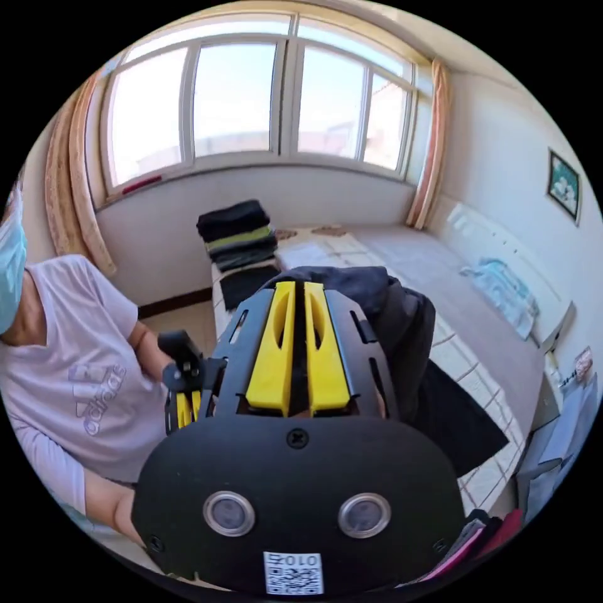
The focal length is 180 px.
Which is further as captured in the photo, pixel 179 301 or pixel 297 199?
pixel 179 301

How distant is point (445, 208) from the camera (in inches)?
53.75

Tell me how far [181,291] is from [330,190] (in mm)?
1504

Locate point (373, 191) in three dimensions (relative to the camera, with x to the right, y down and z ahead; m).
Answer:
(0.645, -1.033, 1.312)

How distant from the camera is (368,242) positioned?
1.216 metres

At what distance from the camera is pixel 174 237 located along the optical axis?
3.273ft

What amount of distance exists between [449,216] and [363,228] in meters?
1.095

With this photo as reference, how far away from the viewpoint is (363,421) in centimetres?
4.8

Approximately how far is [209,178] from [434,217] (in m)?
2.217

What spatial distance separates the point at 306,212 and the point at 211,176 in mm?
737

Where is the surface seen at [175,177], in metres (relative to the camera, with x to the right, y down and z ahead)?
(-0.780, -0.796, 0.737)

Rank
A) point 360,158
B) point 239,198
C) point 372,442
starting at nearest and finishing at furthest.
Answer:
1. point 372,442
2. point 239,198
3. point 360,158

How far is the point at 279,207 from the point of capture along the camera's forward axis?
1163 mm

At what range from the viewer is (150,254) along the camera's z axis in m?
0.989

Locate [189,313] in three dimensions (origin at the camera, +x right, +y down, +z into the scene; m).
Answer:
(-1.027, 0.064, 1.413)

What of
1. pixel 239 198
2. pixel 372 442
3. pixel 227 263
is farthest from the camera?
pixel 239 198

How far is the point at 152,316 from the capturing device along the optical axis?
1.358 meters

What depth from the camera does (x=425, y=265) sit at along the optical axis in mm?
1066

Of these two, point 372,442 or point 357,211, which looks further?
point 357,211

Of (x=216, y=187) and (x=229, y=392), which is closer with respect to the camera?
(x=229, y=392)

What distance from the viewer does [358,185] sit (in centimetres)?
123.6

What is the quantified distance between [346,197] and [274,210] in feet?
2.027

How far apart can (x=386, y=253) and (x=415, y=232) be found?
87.7 cm
